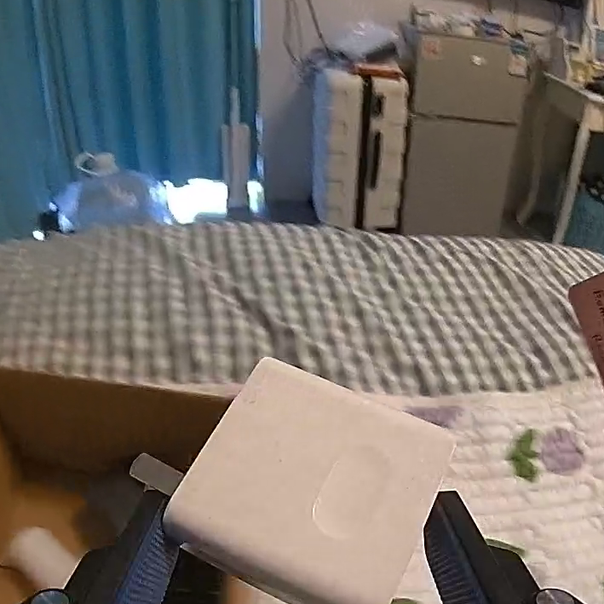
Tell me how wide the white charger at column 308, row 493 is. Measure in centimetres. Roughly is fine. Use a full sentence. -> For the white charger at column 308, row 493, the width is 5 cm.
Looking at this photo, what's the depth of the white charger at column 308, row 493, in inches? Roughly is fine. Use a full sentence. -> The distance from the camera to the white charger at column 308, row 493 is 4 in.
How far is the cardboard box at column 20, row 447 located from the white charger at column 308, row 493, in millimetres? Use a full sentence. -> The straight-line distance between the cardboard box at column 20, row 447 and the white charger at column 308, row 493 is 311 mm.
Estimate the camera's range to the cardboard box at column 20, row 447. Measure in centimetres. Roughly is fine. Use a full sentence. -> The depth of the cardboard box at column 20, row 447 is 34 cm.
